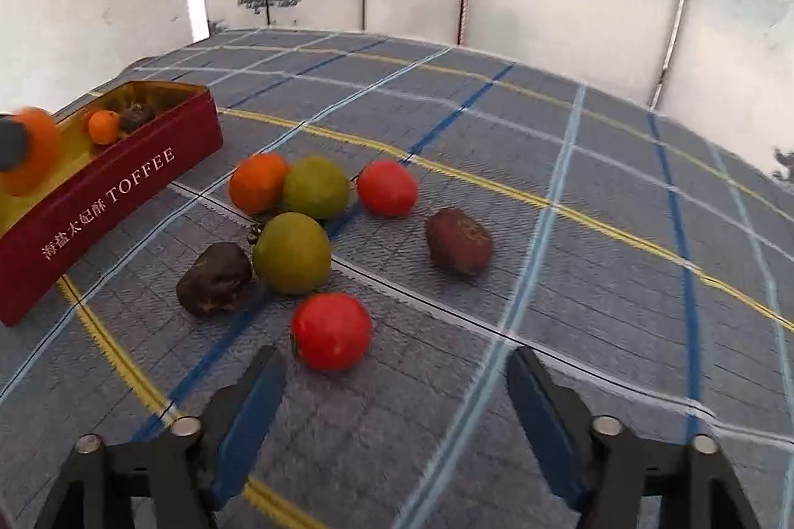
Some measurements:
Wedging a spacer between the dark fruit at <459, 243> and the orange at <254, 189>, should it be placed just right or left of the dark fruit at <459, 243> in the image?
=> Left.
If crop_x is updated from the dark fruit at <459, 243>'s center x to the orange at <254, 189>'s center x, does the crop move toward the right or left?
=> Left.
